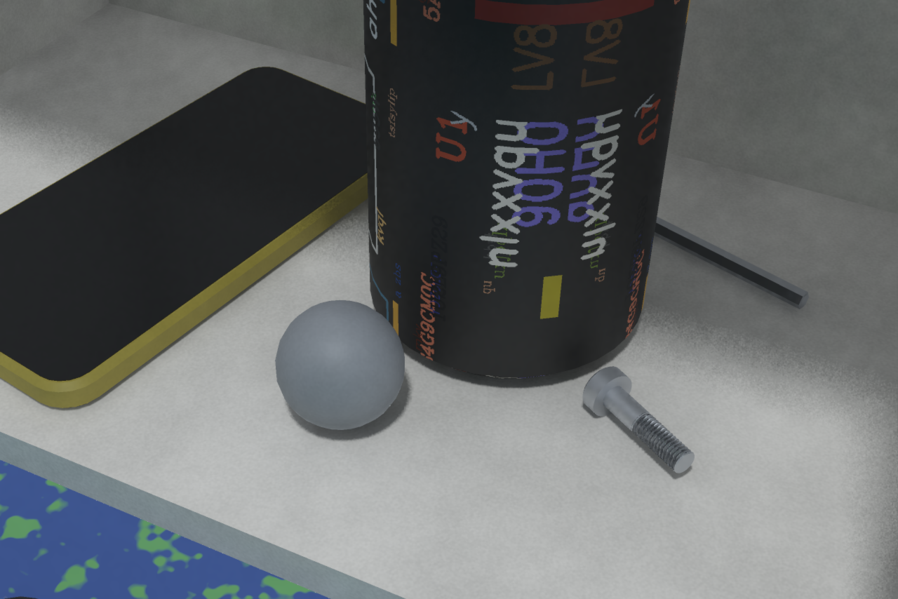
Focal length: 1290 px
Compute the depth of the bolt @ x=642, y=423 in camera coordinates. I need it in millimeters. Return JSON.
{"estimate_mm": 287}
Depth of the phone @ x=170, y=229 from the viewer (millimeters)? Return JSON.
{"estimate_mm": 338}
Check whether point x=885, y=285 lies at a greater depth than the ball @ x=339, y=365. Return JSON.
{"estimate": true}
